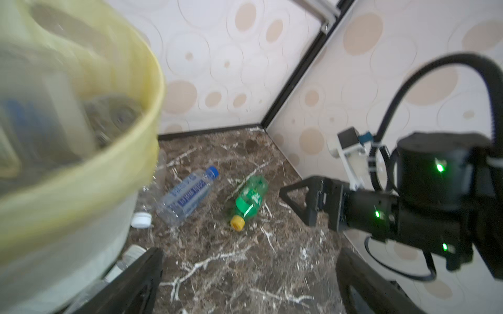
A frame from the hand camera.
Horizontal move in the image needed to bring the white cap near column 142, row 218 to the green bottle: right.
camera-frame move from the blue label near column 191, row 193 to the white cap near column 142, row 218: 76 mm left, 35 mm down and 46 mm back
